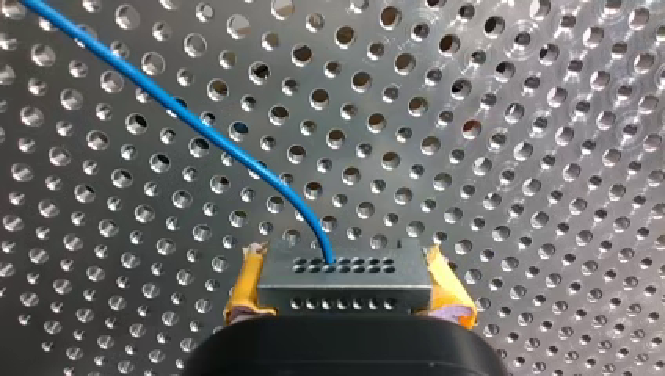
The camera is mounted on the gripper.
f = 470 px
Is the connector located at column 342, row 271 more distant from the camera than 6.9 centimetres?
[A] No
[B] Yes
B
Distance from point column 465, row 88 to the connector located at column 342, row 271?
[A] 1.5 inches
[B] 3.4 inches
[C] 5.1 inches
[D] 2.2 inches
C
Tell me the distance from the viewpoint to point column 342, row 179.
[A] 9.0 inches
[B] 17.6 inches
A
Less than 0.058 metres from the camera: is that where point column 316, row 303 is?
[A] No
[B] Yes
A
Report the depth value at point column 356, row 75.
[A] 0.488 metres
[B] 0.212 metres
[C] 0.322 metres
B
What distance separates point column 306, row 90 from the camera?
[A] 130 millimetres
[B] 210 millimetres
B
